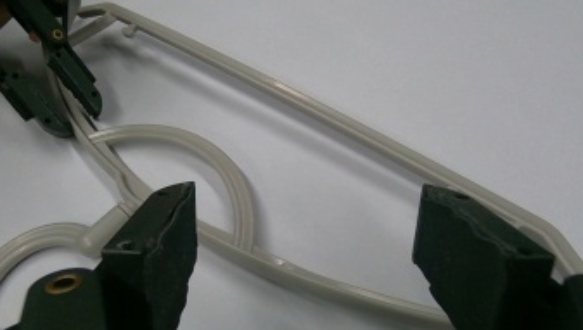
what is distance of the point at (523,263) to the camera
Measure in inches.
Approximately 2.7 inches.
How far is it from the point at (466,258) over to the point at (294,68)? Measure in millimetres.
Somewhere around 210 millimetres.
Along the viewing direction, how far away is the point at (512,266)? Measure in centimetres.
The depth is 6.8 centimetres.
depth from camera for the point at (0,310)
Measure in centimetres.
Roughly 15.2 centimetres from the viewpoint.
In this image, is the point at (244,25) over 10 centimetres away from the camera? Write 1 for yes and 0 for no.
1
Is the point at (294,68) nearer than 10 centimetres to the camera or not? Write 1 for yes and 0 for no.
0
